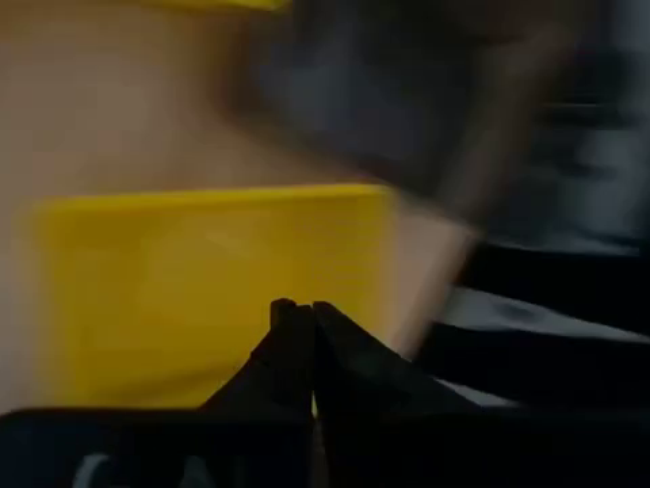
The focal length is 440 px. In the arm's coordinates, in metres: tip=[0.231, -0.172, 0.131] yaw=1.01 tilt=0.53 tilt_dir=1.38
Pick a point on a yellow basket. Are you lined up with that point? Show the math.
Yellow basket: at (169, 265)
Where the gripper would land: (165, 247)
Error right in the image ≈ 0.001 m
Error up in the image ≈ -0.010 m
Image right, in the arm's axes = (cos(yaw), sin(yaw)) = (cos(1.01), sin(1.01)) = (0.532, 0.847)
Image up, in the arm's axes = (-sin(yaw), cos(yaw)) = (-0.847, 0.532)
Move = error right × image right + error up × image up = 0.001 × (0.532, 0.847) + (-0.010) × (-0.847, 0.532) = (0.009, -0.004) m
Goal = tip + move = (0.231, -0.172) + (0.009, -0.004) = (0.240, -0.176) m
Length of the move = √(0.009² + (-0.004)²) = 0.010 m
Lined up (within 0.02 m)? 0.010 < 0.02, so yes
